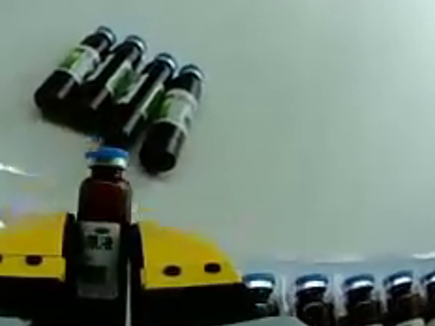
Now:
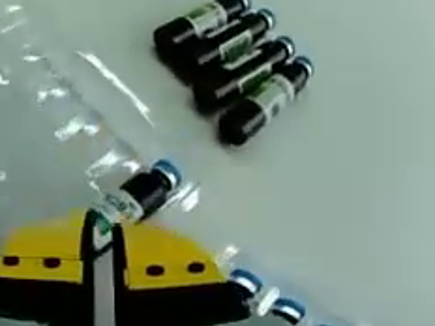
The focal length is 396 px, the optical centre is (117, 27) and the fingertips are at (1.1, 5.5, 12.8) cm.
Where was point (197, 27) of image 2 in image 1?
[76, 74]
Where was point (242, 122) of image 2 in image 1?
[164, 144]
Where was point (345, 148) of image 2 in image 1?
[266, 128]
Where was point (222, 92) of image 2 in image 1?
[129, 127]
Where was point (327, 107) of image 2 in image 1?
[230, 101]
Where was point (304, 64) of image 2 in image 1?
[192, 71]
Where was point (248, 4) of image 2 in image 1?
[113, 37]
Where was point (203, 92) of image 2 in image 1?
[111, 134]
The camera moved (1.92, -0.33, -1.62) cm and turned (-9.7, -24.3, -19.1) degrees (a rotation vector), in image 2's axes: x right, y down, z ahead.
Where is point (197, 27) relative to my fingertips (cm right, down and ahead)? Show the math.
Match in image 1: (76, 74)
Lens distortion: small
Without the rotation = (76, 74) rotated by (9.7, 24.3, 19.1) degrees = (243, 20)
Disparity in x = 243 - 197 = 46 px
Pixels from centre = 243 - 117 = 126 px
Depth = (focal length · move right - pixels from centre · move ahead) / disparity = (396 · 1.92 - 126 · (-1.62)) / 46 = (760.32 - (-204.12)) / 46 = 964.44 / 46 = 21.0 cm
Right of the camera = (x - centre x) · depth / focal length = (197 - 117) · 21.0 / 396 = 4.2 cm
Down from the camera = (y - centre y) · depth / focal length = (27 - 27) · 21.0 / 396 = 0.0 cm
From the fingertips = (right, down, depth) - fingertips = (4.2, 0.0, 21.0) - (1.1, 5.5, 12.8) = (3.1, -5.5, 8.2) cm
Would closing now pinch that exact spot? no
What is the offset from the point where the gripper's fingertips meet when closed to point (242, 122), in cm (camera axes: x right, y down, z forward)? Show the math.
Match in image 1: (164, 144)
Lens distortion: too large to triangulate
Estimated depth ≈ 18.2 cm
Right of the camera ≈ 6.1 cm
Down from the camera ≈ 4.6 cm
From the fingertips = (right, down, depth) - fingertips = (6.1, 4.6, 18.2) - (1.1, 5.5, 12.8) = (5.0, -0.9, 5.4) cm
Would closing now pinch that exact spot? no
